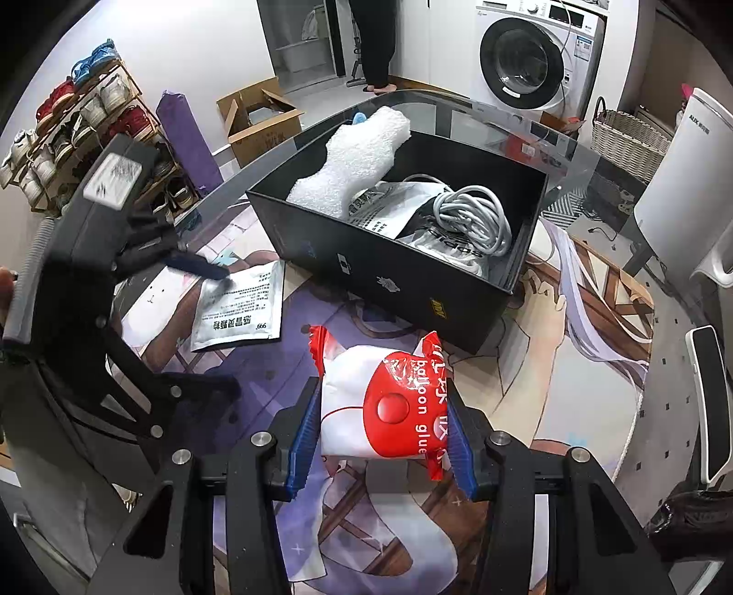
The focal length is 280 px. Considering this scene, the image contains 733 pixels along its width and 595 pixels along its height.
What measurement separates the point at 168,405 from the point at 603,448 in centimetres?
27.4

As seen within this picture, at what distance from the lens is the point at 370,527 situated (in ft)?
0.42

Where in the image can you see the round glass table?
(481, 110)

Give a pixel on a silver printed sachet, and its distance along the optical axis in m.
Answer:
(243, 307), 0.202 m

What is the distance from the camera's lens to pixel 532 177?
0.16 m

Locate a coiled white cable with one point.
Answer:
(472, 220)

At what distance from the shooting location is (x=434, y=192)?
178mm

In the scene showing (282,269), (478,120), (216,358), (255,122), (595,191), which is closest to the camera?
(216,358)

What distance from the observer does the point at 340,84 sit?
1.69 metres

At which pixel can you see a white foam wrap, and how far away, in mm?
(353, 160), 151 mm

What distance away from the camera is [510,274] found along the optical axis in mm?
127

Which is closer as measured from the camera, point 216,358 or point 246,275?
point 216,358

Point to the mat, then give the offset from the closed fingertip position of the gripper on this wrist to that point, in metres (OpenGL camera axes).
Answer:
(573, 366), offset (0.136, 0.001, -0.034)

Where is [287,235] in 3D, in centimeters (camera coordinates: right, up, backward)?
(-6.4, 5.6, -18.2)

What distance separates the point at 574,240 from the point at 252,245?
0.31 meters

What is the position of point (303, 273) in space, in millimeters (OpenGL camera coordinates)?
(-61, 34, -215)

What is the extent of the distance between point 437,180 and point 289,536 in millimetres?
276

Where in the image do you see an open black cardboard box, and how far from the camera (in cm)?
(399, 270), 14.4 cm

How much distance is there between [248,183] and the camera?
1.011ft

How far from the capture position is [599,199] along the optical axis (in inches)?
10.77

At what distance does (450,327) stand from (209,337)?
180mm

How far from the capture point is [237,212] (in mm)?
266

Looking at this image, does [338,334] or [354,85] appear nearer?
[338,334]
